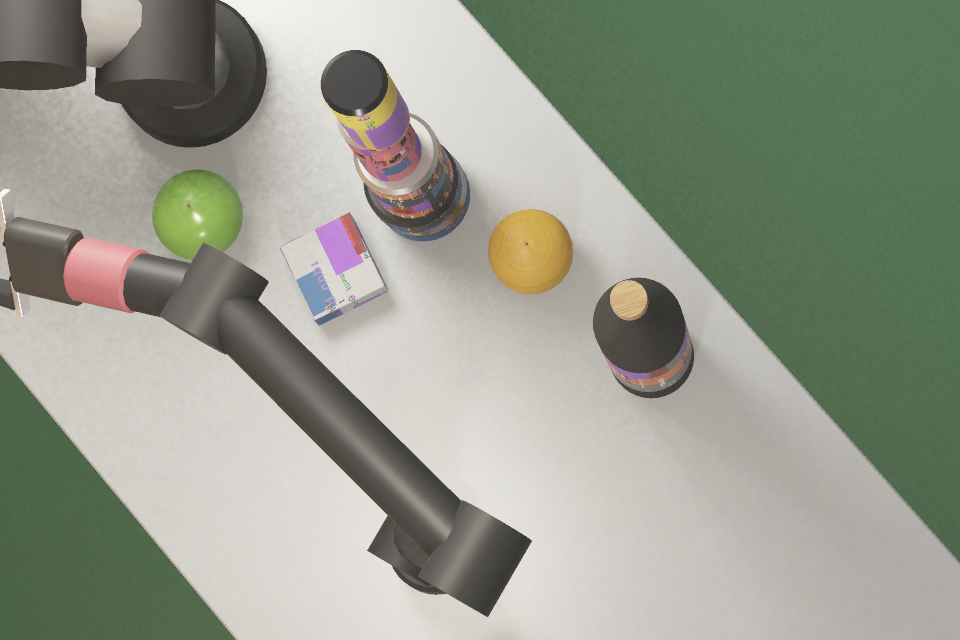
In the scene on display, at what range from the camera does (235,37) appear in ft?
9.760

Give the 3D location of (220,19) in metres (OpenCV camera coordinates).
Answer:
(-0.237, -0.274, 2.979)

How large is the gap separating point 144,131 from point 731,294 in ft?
3.339

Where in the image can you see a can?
(365, 100)

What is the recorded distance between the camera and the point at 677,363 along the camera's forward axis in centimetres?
279.9

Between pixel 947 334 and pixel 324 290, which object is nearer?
pixel 324 290

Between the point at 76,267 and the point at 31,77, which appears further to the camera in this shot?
the point at 31,77

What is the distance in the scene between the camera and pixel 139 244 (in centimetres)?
298.9

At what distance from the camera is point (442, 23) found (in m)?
2.991

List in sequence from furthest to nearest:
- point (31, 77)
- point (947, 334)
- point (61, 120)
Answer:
point (947, 334)
point (61, 120)
point (31, 77)

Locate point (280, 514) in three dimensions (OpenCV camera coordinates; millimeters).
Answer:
(-179, 175, 2933)

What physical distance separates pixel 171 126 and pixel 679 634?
650mm

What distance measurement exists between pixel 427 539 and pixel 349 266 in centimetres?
53.4

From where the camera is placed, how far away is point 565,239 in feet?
9.483

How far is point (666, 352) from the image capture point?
2.724 metres

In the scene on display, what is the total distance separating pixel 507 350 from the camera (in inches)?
115.51

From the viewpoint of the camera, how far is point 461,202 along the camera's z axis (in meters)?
2.927

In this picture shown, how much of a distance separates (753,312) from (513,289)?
94.4 cm
